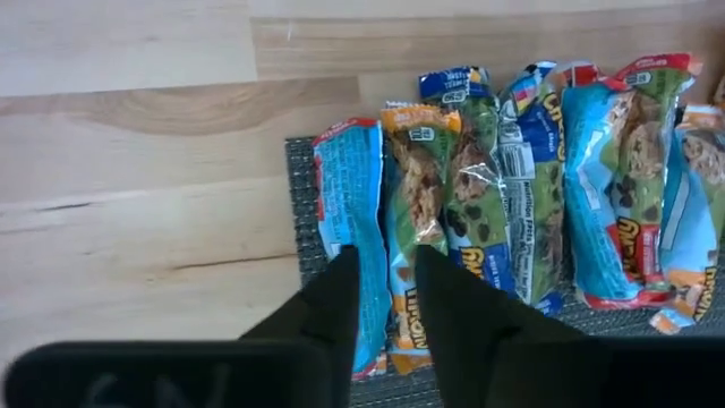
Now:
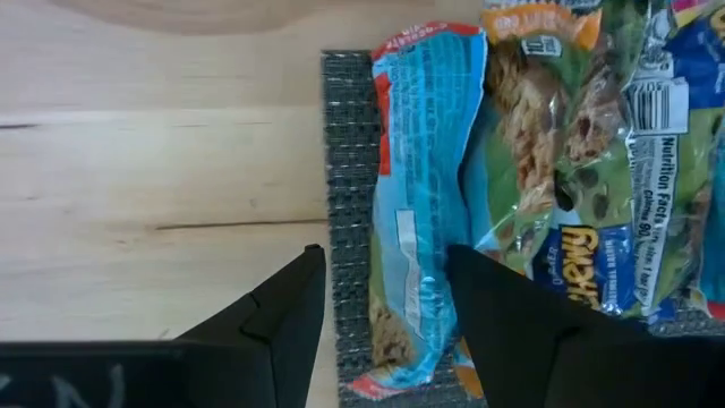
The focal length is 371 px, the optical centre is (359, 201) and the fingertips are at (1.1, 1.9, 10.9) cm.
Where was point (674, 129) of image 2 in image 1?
[528, 176]
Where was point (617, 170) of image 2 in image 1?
[494, 206]
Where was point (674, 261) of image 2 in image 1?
[540, 266]
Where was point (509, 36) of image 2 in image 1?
[403, 127]
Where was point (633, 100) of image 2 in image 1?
[502, 157]
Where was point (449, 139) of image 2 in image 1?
[361, 195]
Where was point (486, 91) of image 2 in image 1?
[389, 163]
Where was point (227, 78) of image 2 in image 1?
[221, 162]
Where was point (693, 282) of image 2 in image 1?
[574, 281]
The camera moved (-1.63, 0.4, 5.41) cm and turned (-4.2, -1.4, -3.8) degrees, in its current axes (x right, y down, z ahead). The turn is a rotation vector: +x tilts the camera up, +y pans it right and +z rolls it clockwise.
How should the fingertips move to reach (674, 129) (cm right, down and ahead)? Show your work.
Match in image 1: (528, 176)
Lens distortion: small
With the camera's turn undone = (528, 176) rotated by (4.2, 1.4, 3.8) degrees = (542, 160)
Disparity in x = 542 - 674 = -132 px
Pixels from centre = 542 - 359 = 183 px
Depth = (focal length * move right - pixels from centre * move ahead) / disparity = (371 * (-1.63) - 183 * 5.41) / (-132) = (-604.73 - 990.03) / (-132) = -1594.76 / (-132) = 12.1 cm
Right of the camera ~ 10.5 cm
Down from the camera ~ -2.4 cm
Offset = (right, down, depth) - fingertips = (10.5, -2.4, 12.1) - (1.1, 1.9, 10.9) = (9.4, -4.3, 1.2) cm
If I closed now, would that point be between the fingertips? no
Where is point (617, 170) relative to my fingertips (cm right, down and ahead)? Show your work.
Match in image 1: (494, 206)
Lens distortion: small
With the camera's turn undone = (494, 206) rotated by (4.2, 1.4, 3.8) degrees = (505, 188)
Disparity in x = 505 - 617 = -112 px
Pixels from centre = 505 - 359 = 146 px
Depth = (focal length * move right - pixels from centre * move ahead) / disparity = (371 * (-1.63) - 146 * 5.41) / (-112) = (-604.73 - 789.86) / (-112) = -1394.59 / (-112) = 12.5 cm
Right of the camera = (x - centre x) * depth / focal length = (617 - 359) * 12.5 / 371 = 8.7 cm
Down from the camera = (y - centre y) * depth / focal length = (170 - 201) * 12.5 / 371 = -1.0 cm
Offset = (right, down, depth) - fingertips = (8.7, -1.0, 12.5) - (1.1, 1.9, 10.9) = (7.6, -2.9, 1.6) cm
If I closed now, would that point be between the fingertips? no
